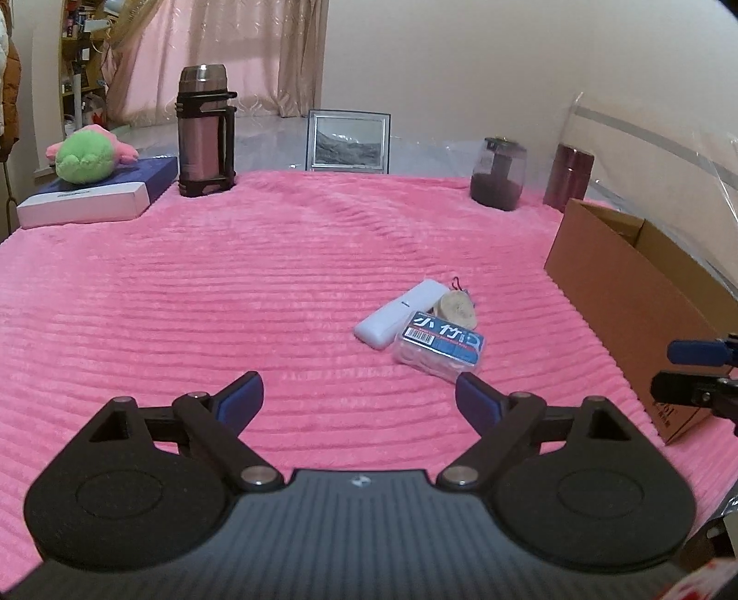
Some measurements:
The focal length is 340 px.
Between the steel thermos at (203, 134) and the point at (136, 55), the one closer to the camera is the steel thermos at (203, 134).
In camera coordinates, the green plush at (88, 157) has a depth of 51 cm.
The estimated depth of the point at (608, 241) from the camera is 35 cm.
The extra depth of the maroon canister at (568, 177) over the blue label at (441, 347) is 44 cm.
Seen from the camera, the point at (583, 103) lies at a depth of 128 cm.
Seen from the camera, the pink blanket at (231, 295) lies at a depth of 40 cm.
